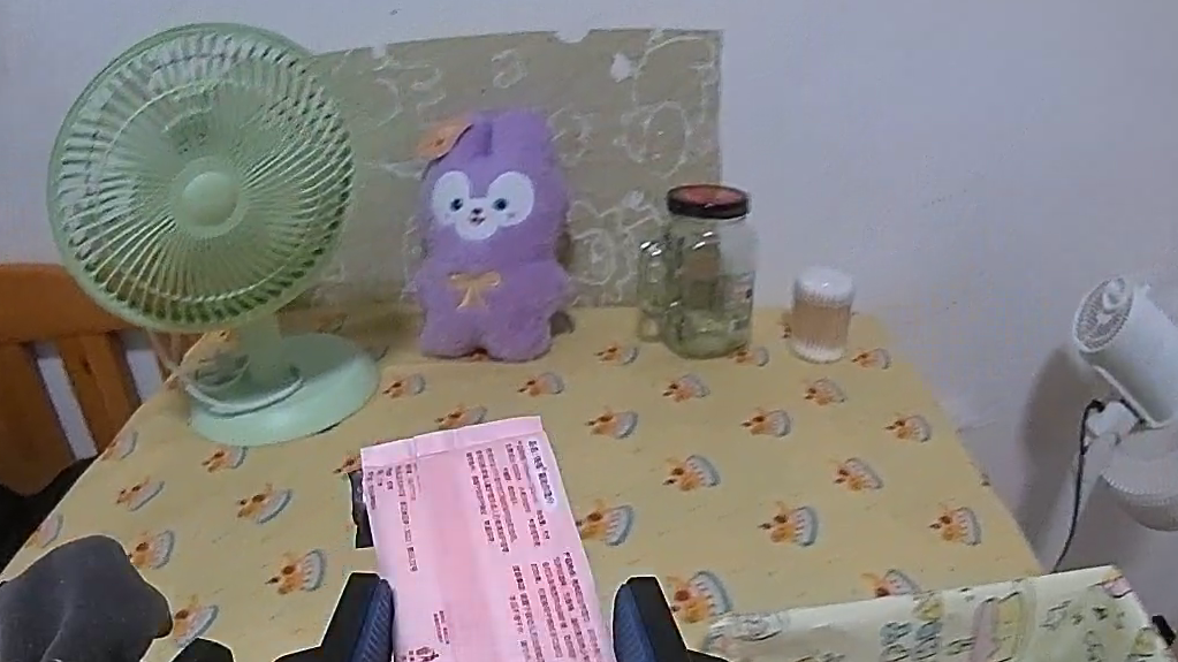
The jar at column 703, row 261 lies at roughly 56.1 cm from the camera.
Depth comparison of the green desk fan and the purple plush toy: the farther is the purple plush toy.
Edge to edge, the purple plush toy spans 11.8 cm.
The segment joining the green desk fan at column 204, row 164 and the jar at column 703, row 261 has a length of 38.9 cm.
